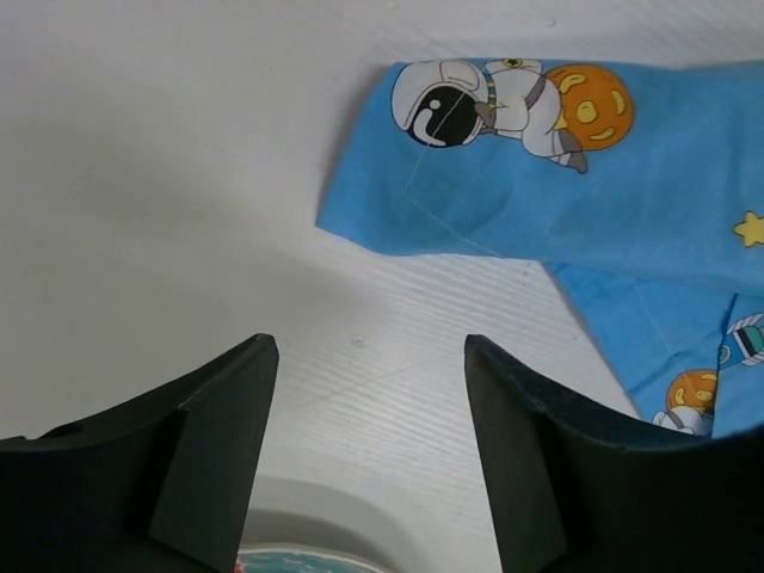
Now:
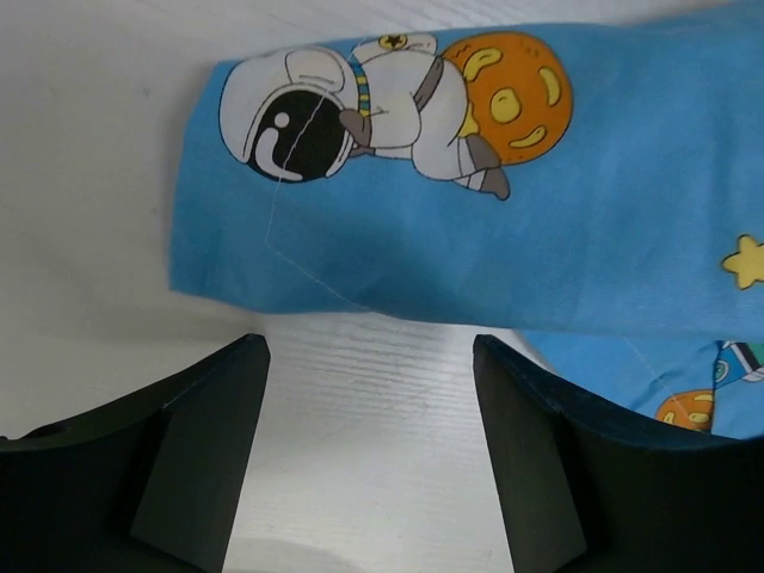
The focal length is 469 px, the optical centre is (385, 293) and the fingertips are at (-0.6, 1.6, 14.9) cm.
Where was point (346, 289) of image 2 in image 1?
[463, 229]
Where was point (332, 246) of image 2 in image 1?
[457, 196]
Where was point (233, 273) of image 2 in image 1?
[371, 216]
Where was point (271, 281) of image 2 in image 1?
[402, 223]
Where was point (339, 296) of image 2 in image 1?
[457, 235]
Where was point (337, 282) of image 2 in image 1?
[456, 223]
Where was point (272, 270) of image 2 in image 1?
[405, 214]
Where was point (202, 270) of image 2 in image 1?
[346, 212]
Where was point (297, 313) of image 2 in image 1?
[418, 254]
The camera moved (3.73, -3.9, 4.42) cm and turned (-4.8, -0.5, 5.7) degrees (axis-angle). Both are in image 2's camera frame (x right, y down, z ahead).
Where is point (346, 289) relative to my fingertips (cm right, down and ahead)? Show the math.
In image 1: (463, 229)
Lens distortion: small
Corrected for the turn = (463, 229) rotated by (4.8, 0.5, -5.7) degrees = (460, 181)
Shift in x = 460 - 346 = 114 px
Pixels from centre = 460 - 385 = 75 px
Depth = (focal length · move right - pixels from centre · move ahead) / shift = (469 · 3.73 - 75 · 4.42) / 114 = (1749.37 - 331.5) / 114 = 1417.87 / 114 = 12.4 cm
Right of the camera = (x - centre x) · depth / focal length = (346 - 385) · 12.4 / 469 = -1.0 cm
Down from the camera = (y - centre y) · depth / focal length = (289 - 293) · 12.4 / 469 = -0.1 cm
Offset = (right, down, depth) - fingertips = (-1.0, -0.1, 12.4) - (-0.6, 1.6, 14.9) = (-0.4, -1.7, -2.5) cm
If I closed now, would that point be between the fingertips? no
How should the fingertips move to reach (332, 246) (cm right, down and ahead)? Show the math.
In image 1: (457, 196)
Lens distortion: small
Corrected for the turn = (457, 196) rotated by (4.8, 0.5, -5.7) degrees = (451, 147)
Shift in x = 451 - 332 = 119 px
Pixels from centre = 451 - 385 = 66 px
Depth = (focal length · move right - pixels from centre · move ahead) / shift = (469 · 3.73 - 66 · 4.42) / 119 = (1749.37 - 291.72) / 119 = 1457.65 / 119 = 12.2 cm
Right of the camera = (x - centre x) · depth / focal length = (332 - 385) · 12.2 / 469 = -1.4 cm
Down from the camera = (y - centre y) · depth / focal length = (246 - 293) · 12.2 / 469 = -1.2 cm
Offset = (right, down, depth) - fingertips = (-1.4, -1.2, 12.2) - (-0.6, 1.6, 14.9) = (-0.8, -2.8, -2.7) cm
If I closed now, would that point be between the fingertips? no
